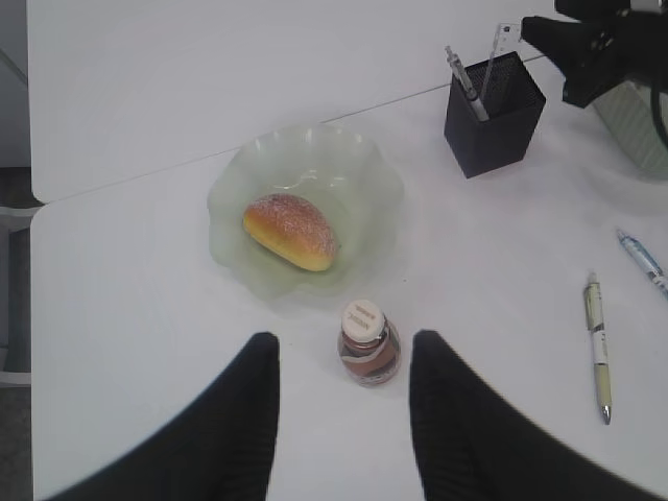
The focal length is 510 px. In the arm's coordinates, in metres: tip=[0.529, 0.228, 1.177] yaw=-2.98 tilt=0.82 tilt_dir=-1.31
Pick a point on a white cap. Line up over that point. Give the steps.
White cap: pixel (362, 323)
Spot straight below the gripper: (383, 453)
Gap right in the picture ≈ -0.010 m
Gap up in the picture ≈ 0.082 m
Picture right, in the arm's axes = (cos(yaw), sin(yaw)) = (cos(-2.98), sin(-2.98)) = (-0.987, -0.161)
Picture up, in the arm's axes = (-sin(yaw), cos(yaw)) = (0.161, -0.987)
Move = gap right × picture right + gap up × picture up = -0.010 × (-0.987, -0.161) + 0.082 × (0.161, -0.987) = (0.023, -0.079) m
New position = tip + move = (0.529, 0.228) + (0.023, -0.079) = (0.552, 0.149) m
Length of the move = √(0.023² + (-0.079)²) = 0.082 m
Lined up already (within 0.02 m)? 0.082 ≥ 0.02, so no
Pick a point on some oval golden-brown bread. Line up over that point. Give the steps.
Oval golden-brown bread: pixel (286, 223)
Spot straight below the gripper: (383, 453)
Gap right in the picture ≈ -0.094 m
Gap up in the picture ≈ 0.218 m
Picture right, in the arm's axes = (cos(yaw), sin(yaw)) = (cos(-2.98), sin(-2.98)) = (-0.987, -0.161)
Picture up, in the arm's axes = (-sin(yaw), cos(yaw)) = (0.161, -0.987)
Move = gap right × picture right + gap up × picture up = -0.094 × (-0.987, -0.161) + 0.218 × (0.161, -0.987) = (0.128, -0.200) m
New position = tip + move = (0.529, 0.228) + (0.128, -0.200) = (0.657, 0.028) m
Length of the move = √(0.128² + (-0.200)²) = 0.237 m
Lined up already (within 0.02 m)? 0.237 ≥ 0.02, so no
